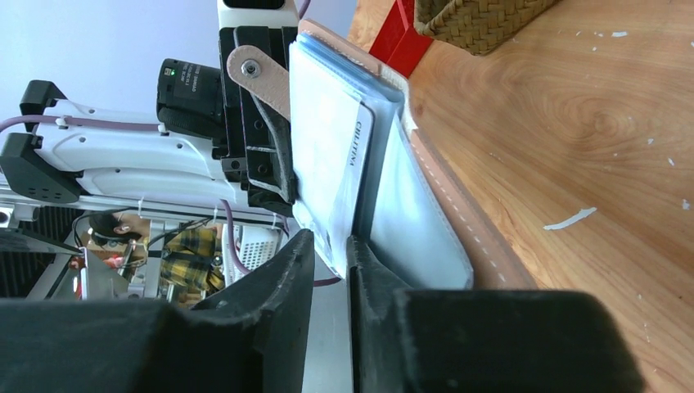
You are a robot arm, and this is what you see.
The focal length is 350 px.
lateral gap to the red block @ [401, 47]	3in to the right
end effector to the red block @ [401, 47] axial	11in
